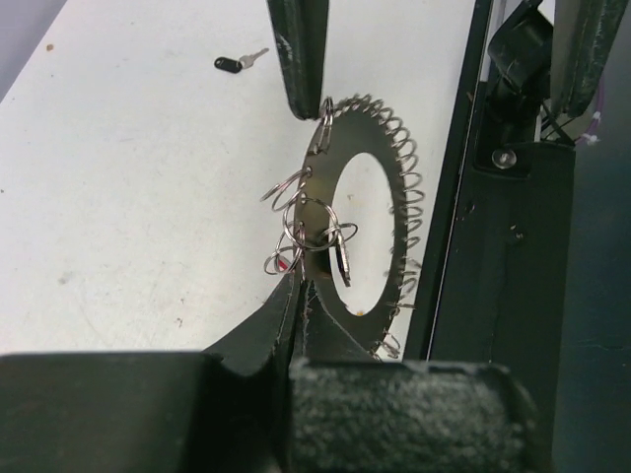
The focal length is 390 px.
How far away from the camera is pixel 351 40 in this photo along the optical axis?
59.2 cm

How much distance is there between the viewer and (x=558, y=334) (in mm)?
426

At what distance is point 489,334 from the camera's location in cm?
43.2

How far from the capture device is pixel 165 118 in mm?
576

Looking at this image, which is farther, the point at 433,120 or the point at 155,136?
the point at 155,136

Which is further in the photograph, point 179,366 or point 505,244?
point 505,244

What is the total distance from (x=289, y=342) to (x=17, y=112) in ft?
2.41

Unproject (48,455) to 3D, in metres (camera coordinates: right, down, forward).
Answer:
(-0.020, 0.016, 0.029)

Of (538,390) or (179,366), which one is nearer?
(179,366)

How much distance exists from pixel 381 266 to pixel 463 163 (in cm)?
18.1

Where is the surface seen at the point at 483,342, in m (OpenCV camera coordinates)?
(0.190, 0.113, 0.430)

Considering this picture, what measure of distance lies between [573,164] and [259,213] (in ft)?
1.33

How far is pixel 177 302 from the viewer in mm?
478

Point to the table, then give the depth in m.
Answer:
(118,198), 0.537 m

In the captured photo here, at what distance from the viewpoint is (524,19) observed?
0.41 metres

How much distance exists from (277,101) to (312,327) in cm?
52.6

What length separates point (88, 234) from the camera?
522 mm

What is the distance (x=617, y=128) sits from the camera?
50.3cm
